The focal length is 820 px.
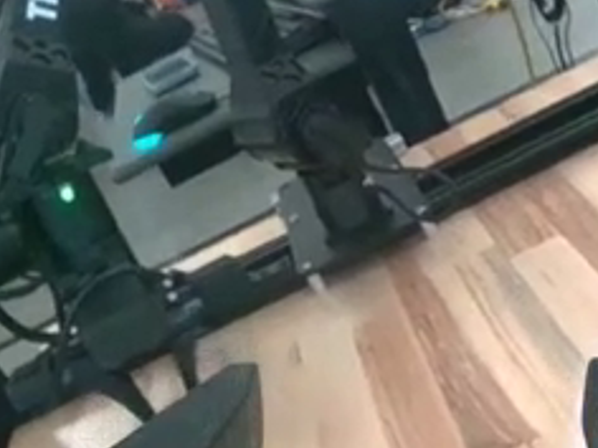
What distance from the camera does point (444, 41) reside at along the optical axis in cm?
392.2

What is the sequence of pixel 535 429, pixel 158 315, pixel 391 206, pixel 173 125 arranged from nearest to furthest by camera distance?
pixel 535 429, pixel 158 315, pixel 391 206, pixel 173 125

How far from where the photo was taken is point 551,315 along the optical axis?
539 mm

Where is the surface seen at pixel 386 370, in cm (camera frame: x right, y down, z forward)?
(6.2, 10.3, 57.1)

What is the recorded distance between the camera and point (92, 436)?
0.68m

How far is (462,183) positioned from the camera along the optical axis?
2.378ft

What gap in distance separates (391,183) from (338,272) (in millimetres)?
94

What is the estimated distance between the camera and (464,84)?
3337 millimetres

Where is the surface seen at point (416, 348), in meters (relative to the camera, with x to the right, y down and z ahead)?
(0.084, 0.088, 0.578)

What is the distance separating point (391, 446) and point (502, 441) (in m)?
0.07

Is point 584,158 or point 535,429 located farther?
point 584,158

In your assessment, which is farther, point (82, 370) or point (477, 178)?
point (477, 178)

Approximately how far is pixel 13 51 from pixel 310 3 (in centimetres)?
56.5

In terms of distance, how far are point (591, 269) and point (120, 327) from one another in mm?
320

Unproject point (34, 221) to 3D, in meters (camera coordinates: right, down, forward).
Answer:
(-0.175, -0.001, 0.562)

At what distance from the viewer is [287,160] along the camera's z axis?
0.68m

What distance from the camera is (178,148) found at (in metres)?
1.06

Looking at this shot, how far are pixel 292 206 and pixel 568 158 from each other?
0.26 metres

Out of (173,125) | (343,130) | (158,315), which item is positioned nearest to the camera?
(158,315)

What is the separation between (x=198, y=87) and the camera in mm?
1099

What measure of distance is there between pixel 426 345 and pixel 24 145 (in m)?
0.30

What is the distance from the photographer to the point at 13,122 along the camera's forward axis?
535 millimetres
